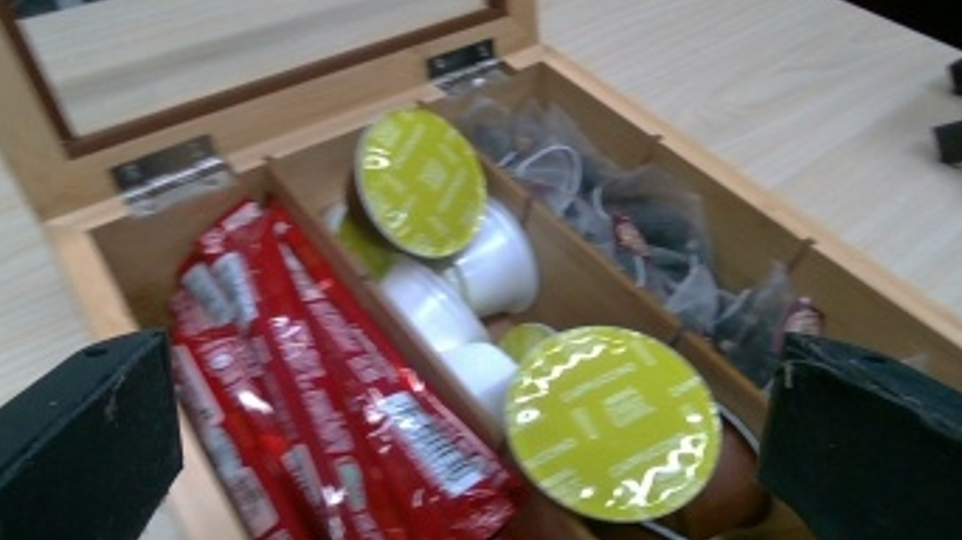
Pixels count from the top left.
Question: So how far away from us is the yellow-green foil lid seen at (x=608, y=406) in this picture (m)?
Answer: 0.156 m

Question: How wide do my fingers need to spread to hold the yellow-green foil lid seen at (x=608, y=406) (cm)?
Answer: 5.3 cm

